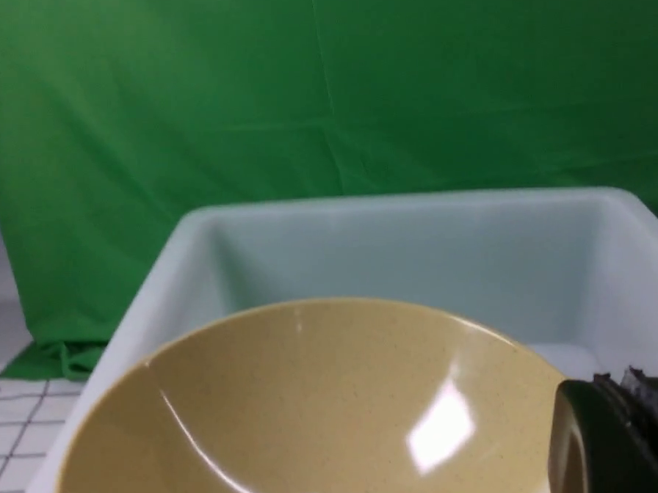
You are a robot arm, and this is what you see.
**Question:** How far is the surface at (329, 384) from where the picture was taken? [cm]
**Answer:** 36.4 centimeters

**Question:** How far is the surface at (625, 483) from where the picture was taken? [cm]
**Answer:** 8.3 centimeters

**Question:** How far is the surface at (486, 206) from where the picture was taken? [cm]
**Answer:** 57.9 centimeters

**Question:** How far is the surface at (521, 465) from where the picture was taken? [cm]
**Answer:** 30.6 centimeters

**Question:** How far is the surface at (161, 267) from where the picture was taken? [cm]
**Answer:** 52.4 centimeters

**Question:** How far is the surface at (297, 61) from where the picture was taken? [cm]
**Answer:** 57.3 centimeters

